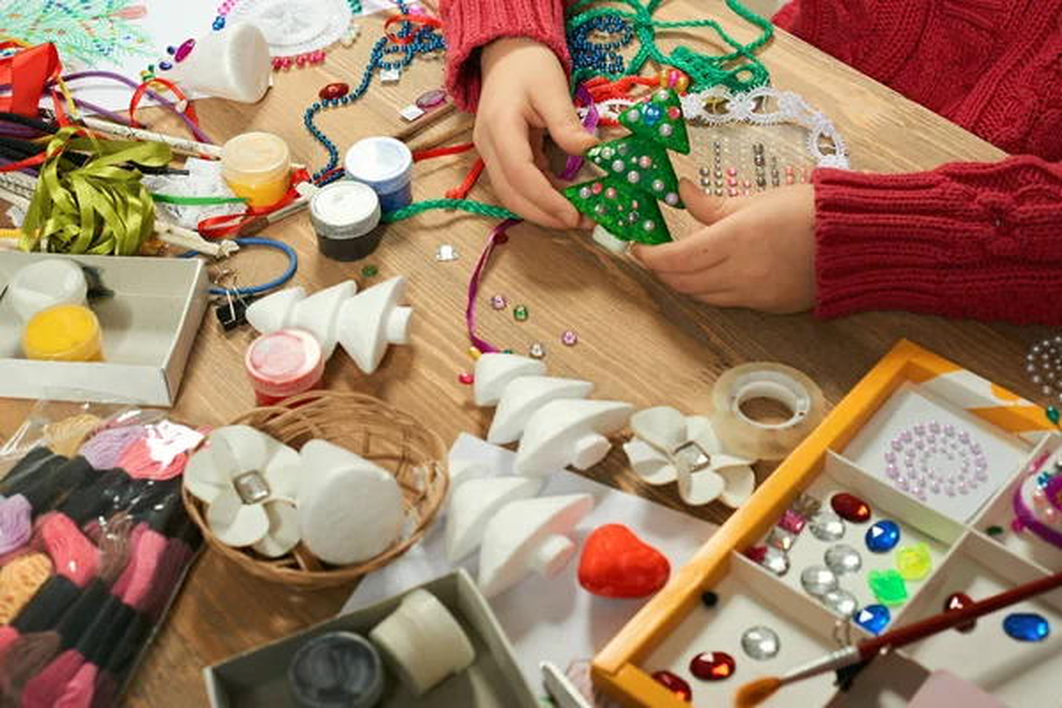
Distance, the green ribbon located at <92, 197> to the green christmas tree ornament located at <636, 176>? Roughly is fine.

28 cm

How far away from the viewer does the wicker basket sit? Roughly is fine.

76 cm

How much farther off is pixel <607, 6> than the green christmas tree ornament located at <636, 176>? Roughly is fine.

18 cm

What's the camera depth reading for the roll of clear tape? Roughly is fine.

78 cm

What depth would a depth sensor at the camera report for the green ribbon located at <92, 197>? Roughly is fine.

82 cm

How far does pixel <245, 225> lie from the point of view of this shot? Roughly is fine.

84 cm

